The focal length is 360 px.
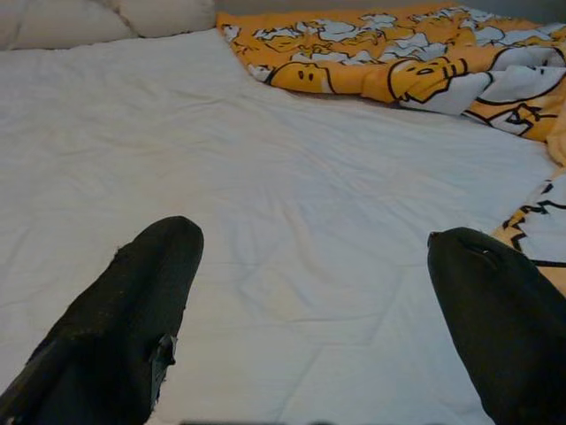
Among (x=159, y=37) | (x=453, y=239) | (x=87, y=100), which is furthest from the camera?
(x=159, y=37)

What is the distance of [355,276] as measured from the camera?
13.15 inches

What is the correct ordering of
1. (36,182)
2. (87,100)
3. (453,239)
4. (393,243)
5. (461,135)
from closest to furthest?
(453,239) < (393,243) < (36,182) < (461,135) < (87,100)

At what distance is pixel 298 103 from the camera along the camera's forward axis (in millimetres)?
638

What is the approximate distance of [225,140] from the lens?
53.8 cm

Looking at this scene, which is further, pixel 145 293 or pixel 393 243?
pixel 393 243

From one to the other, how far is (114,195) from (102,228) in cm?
6.3

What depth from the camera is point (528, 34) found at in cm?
91.8

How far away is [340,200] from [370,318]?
6.32 inches

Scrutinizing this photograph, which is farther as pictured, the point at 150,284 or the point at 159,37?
the point at 159,37

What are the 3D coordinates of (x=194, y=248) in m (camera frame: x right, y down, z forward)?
(-0.025, 0.009, 0.097)

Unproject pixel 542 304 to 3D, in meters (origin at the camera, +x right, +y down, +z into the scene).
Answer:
(0.045, 0.016, 0.064)

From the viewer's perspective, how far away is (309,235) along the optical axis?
377mm

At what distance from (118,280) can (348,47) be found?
2.992 ft

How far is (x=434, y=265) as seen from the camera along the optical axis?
9.8cm

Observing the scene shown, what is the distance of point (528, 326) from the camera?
0.209 ft

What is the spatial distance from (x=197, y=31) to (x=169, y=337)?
1.153 meters

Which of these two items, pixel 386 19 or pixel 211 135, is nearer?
pixel 211 135

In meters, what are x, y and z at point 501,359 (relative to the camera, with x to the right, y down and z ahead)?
(0.041, 0.028, 0.069)

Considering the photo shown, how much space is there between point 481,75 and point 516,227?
30.6 centimetres

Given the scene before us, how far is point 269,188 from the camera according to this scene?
0.444m

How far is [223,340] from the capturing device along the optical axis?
0.926ft

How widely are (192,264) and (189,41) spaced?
3.298 ft
